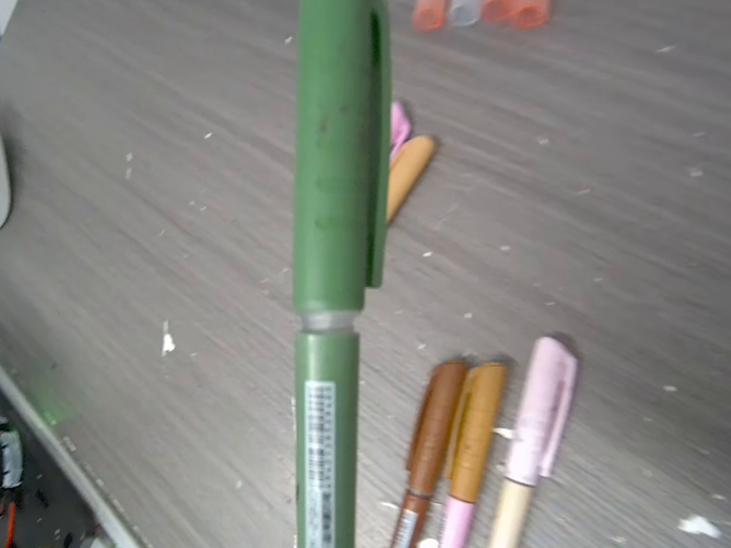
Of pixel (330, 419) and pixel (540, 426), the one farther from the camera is pixel (540, 426).
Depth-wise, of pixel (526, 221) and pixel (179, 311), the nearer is pixel (526, 221).
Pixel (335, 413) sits 8 cm from the camera.
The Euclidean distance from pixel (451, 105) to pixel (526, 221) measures 7 cm.
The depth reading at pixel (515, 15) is 26 cm.
